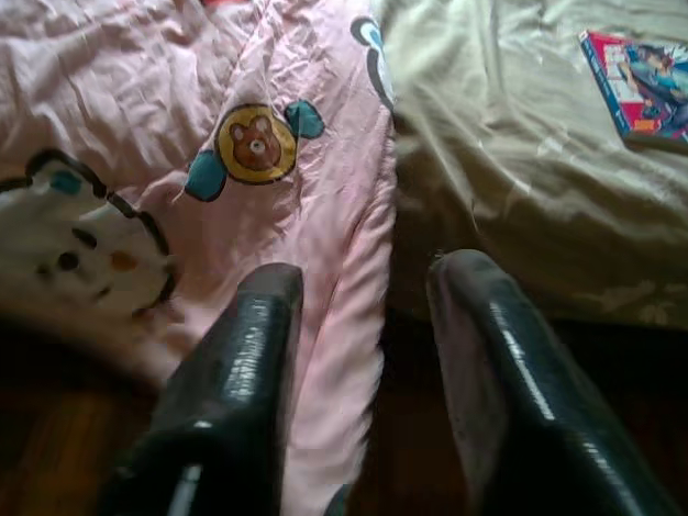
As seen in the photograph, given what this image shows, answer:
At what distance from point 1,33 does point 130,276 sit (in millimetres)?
224

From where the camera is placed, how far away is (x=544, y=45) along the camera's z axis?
57.4cm

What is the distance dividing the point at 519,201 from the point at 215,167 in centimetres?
29.3

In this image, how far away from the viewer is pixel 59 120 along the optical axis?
0.35 m

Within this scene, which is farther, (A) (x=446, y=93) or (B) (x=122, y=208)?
(A) (x=446, y=93)

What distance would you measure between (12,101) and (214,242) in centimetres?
19.0

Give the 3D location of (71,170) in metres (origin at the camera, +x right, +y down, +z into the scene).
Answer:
(-0.227, -0.073, 0.365)

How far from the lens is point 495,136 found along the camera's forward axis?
0.46 metres

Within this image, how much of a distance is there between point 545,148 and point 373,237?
0.757ft

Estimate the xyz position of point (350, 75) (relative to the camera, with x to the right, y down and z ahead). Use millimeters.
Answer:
(6, -184, 441)

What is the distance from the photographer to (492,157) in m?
0.44

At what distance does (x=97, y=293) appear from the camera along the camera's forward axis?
0.44 m

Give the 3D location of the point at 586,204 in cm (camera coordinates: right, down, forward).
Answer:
(25.1, -5.5, 45.4)

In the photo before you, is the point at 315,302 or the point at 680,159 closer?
the point at 315,302

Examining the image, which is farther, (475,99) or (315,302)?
(475,99)

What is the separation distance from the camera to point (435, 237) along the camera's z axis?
0.45 metres

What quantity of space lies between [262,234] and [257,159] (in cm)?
6.7

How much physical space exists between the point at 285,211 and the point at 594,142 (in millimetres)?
350

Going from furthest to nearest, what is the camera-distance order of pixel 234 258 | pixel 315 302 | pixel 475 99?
pixel 475 99, pixel 234 258, pixel 315 302

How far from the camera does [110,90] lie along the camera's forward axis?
0.37m

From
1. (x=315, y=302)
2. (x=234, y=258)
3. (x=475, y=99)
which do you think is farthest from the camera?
(x=475, y=99)

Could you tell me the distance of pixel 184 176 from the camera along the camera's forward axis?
1.244ft

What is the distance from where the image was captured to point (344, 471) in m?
0.28
